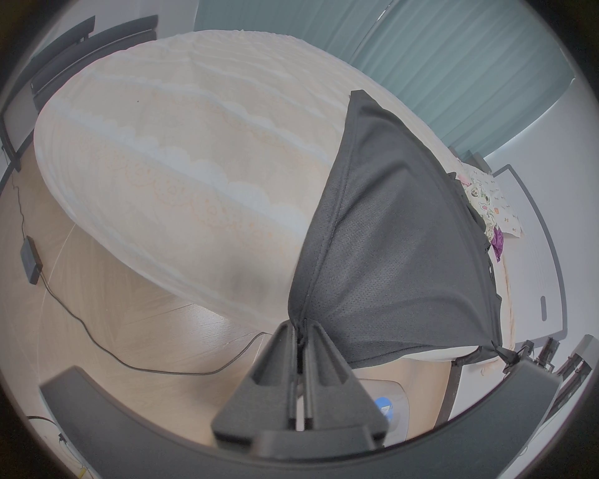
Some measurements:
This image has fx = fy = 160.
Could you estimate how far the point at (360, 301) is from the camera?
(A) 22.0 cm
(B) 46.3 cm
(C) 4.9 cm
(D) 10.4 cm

(D) 10.4 cm

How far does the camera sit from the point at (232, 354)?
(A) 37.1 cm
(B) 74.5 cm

(A) 37.1 cm

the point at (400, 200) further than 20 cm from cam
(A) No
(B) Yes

(A) No

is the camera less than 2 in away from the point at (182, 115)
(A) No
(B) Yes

(A) No

